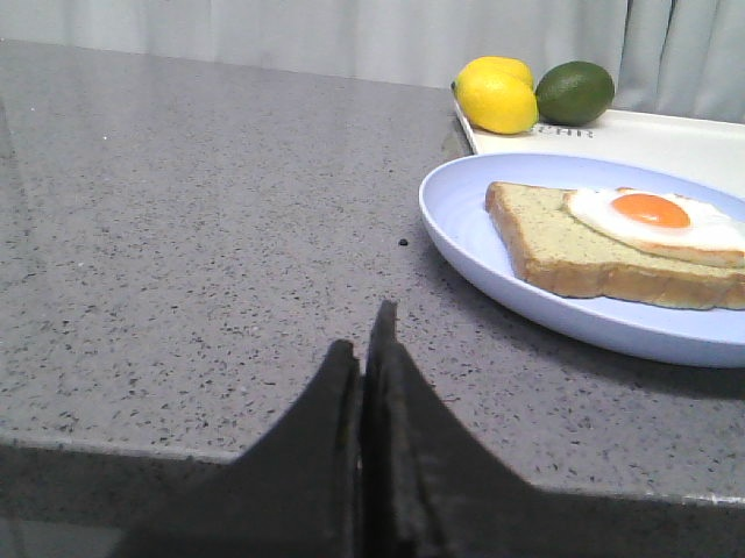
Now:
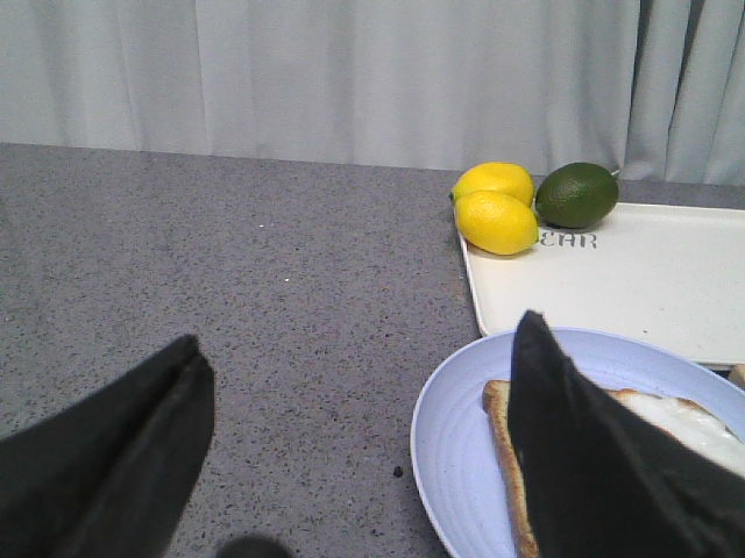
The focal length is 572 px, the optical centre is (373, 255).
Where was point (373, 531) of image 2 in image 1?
[379, 272]
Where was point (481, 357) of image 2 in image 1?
[484, 170]
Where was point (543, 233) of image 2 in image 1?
[541, 124]
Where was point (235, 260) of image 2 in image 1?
[240, 121]
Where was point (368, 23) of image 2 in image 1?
out of view
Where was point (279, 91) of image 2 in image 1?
out of view
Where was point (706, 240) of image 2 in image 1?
[695, 141]
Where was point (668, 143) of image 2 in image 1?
[659, 71]
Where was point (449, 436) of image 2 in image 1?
[454, 221]
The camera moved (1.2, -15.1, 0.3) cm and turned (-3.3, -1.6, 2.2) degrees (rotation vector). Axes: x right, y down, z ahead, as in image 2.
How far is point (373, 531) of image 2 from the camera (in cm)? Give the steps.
In image 1: (379, 272)
Lens distortion: small
Without the rotation = (379, 272) rotated by (3.3, 1.6, -2.2) degrees = (395, 239)
Parallax in y = 239 - 531 = -292 px
Pixels from centre = 239 - 255 = -16 px
Depth = (focal length * move down - pixels from centre * move ahead) / parallax = (572 * (-15.1) - (-16) * 0.3) / (-292) = (-8637.2 - (-4.8)) / (-292) = -8632.4 / (-292) = 29.6 cm
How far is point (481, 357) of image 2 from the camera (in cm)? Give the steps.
In image 1: (484, 170)
Lens distortion: small
Without the rotation = (484, 170) rotated by (3.3, 1.6, -2.2) degrees = (498, 131)
Parallax in y = 131 - 357 = -226 px
Pixels from centre = 131 - 255 = -124 px
Depth = (focal length * move down - pixels from centre * move ahead) / parallax = (572 * (-15.1) - (-124) * 0.3) / (-226) = (-8637.2 - (-37.2)) / (-226) = -8600 / (-226) = 38.1 cm
